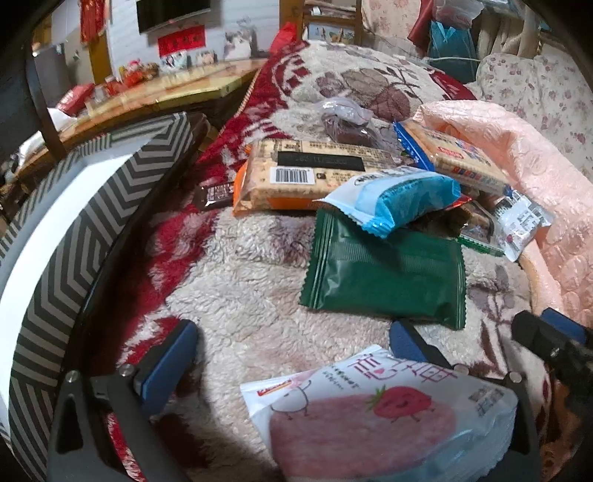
**Question:** Which object lies further away from the lens, pixel (225, 290) or pixel (354, 130)?
**Answer:** Pixel (354, 130)

**Question:** Which object lies further away from the lens, pixel (287, 348) or pixel (121, 162)?
**Answer:** Pixel (121, 162)

**Question:** Which object lies further away from the lens, pixel (301, 369) or pixel (168, 223)?
**Answer:** Pixel (168, 223)

